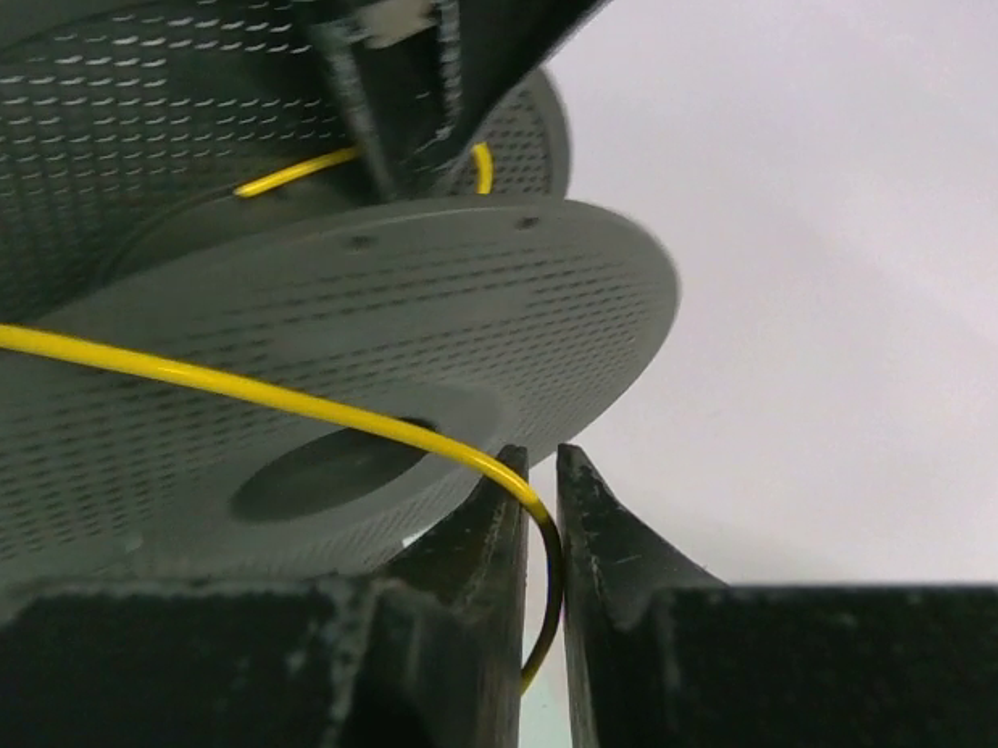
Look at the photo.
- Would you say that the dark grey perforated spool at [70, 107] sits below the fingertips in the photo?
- no
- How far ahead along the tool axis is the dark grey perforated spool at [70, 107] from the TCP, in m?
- 0.034 meters
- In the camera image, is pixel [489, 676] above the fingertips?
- no
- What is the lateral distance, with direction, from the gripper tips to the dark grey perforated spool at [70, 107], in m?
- 0.085 meters left
